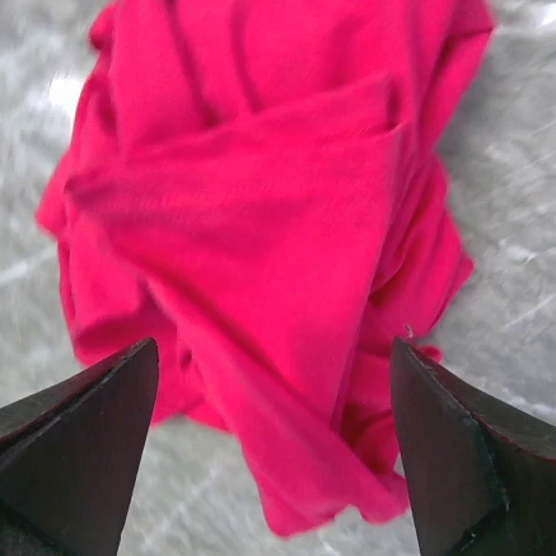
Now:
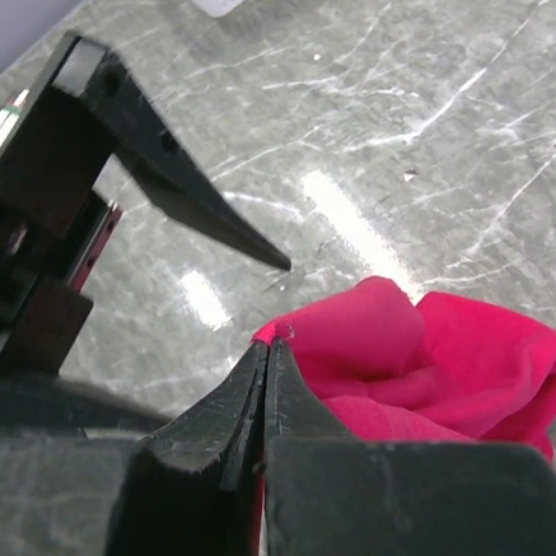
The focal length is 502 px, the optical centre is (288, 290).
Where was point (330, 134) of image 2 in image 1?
out of view
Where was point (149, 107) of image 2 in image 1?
moved
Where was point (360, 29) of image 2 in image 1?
out of view
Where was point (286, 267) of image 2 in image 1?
moved
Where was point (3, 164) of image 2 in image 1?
moved
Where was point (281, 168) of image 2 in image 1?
out of view
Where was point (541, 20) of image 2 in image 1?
out of view
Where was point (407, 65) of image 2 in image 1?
out of view
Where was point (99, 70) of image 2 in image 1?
moved
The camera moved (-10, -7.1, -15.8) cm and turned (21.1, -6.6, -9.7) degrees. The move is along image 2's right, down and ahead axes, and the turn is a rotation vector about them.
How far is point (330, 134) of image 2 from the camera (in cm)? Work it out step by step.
Match in image 1: out of view, so can't triangulate
Estimated depth ~ 50.8 cm
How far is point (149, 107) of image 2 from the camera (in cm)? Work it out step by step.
Match in image 1: it moved, so can't triangulate
Estimated depth ~ 18.5 cm
